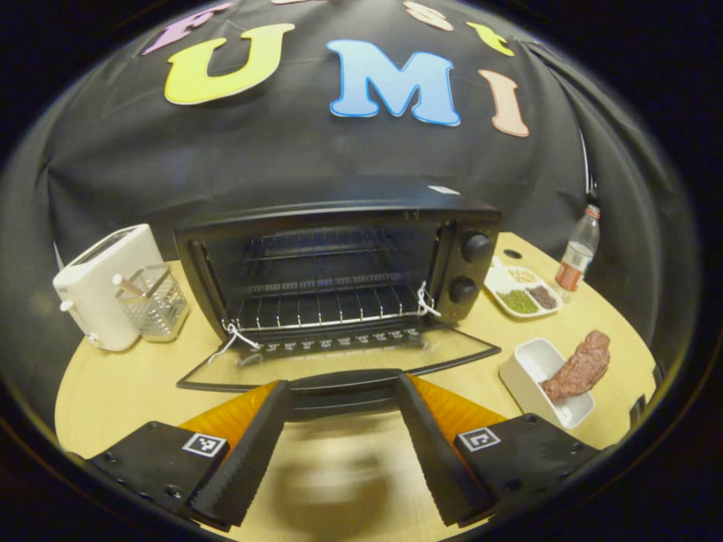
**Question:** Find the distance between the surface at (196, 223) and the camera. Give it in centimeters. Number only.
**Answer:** 17.7

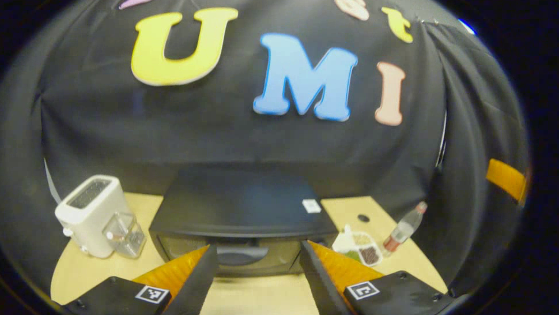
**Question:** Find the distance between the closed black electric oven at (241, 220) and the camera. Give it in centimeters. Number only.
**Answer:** 29.4

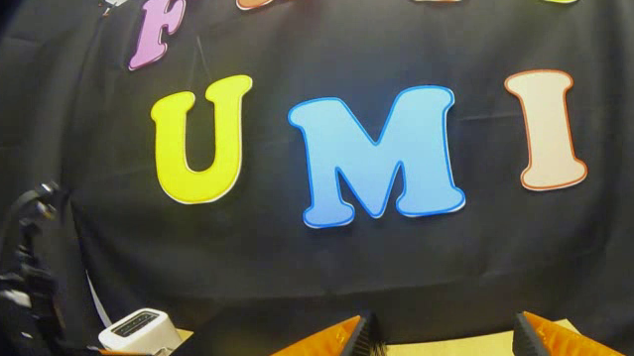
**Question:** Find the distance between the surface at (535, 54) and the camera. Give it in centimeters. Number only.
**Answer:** 53.7

